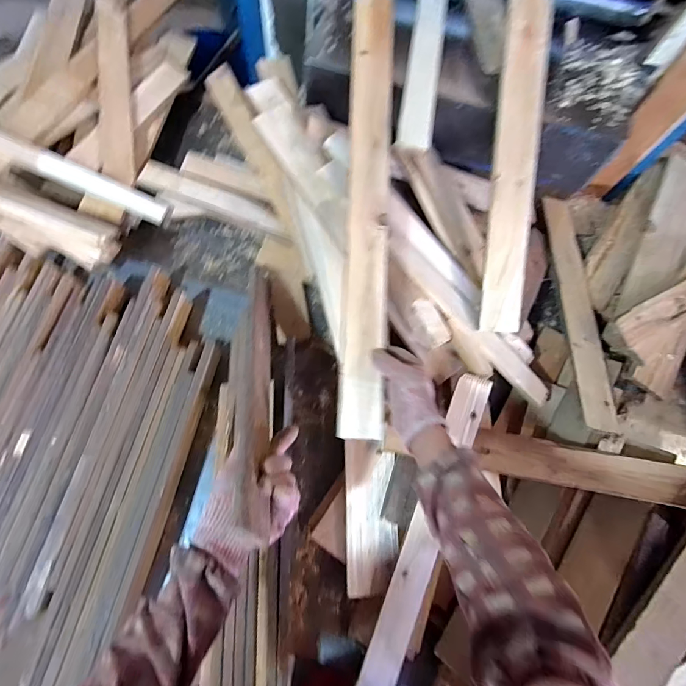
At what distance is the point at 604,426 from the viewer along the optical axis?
2.055 ft

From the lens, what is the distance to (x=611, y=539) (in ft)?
1.936

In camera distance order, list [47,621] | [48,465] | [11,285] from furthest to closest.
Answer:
1. [11,285]
2. [48,465]
3. [47,621]

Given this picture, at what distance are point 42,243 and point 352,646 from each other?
2.705 feet

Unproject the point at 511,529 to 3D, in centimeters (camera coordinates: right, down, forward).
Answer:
(16.2, 18.0, 38.4)

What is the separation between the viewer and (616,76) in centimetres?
64.1

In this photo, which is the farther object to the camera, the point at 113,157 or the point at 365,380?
the point at 113,157

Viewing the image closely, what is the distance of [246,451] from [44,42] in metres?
1.040

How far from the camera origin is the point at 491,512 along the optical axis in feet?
1.292

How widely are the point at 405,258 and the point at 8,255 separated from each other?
0.706 metres

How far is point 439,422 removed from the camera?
0.467m

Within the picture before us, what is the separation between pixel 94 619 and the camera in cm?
51.8

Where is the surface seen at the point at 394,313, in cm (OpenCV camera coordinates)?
(8.2, -4.9, 62.7)

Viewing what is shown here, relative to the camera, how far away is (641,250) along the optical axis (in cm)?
77.3

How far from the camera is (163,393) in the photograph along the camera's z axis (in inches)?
24.54

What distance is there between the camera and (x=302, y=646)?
0.577 m

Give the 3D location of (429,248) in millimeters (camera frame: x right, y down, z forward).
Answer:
(146, -161, 655)

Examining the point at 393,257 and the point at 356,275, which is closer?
the point at 356,275

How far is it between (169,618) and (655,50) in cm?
101.1

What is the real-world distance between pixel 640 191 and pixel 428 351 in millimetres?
647

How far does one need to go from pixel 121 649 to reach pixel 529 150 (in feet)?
2.568

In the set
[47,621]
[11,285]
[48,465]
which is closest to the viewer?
[47,621]

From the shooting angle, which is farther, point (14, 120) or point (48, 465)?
point (14, 120)
